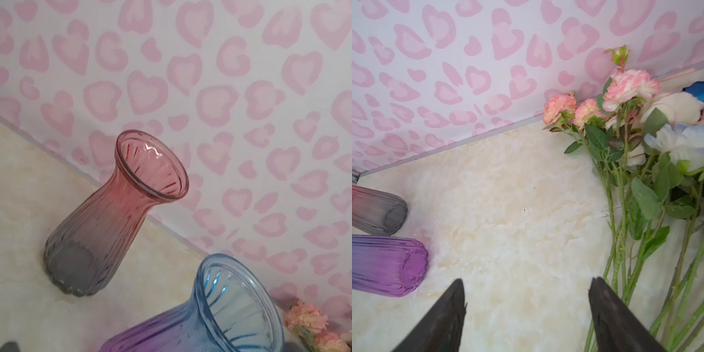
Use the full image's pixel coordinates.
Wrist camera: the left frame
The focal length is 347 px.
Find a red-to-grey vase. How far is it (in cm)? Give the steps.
Position in the image: (109, 224)
Opposite edges: (64, 291), (166, 145)
Span in the image = √((166 - 64)² + (291 - 145)²) = 178 px
Real span ≈ 22.7 cm
Distance from the camera = focal length × real span / span in the image = 347 × 22.7 / 178 = 44.3 cm
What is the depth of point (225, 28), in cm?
52.8
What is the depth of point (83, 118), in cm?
63.1
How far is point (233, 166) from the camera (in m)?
0.637
